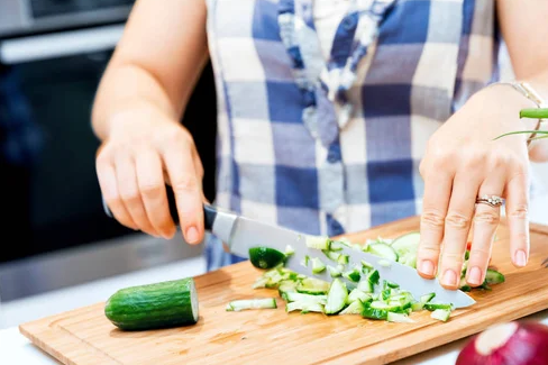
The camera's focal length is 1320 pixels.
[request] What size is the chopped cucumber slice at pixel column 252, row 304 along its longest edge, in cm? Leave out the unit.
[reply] 3.8
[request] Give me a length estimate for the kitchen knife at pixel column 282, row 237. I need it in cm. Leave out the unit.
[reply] 30.8
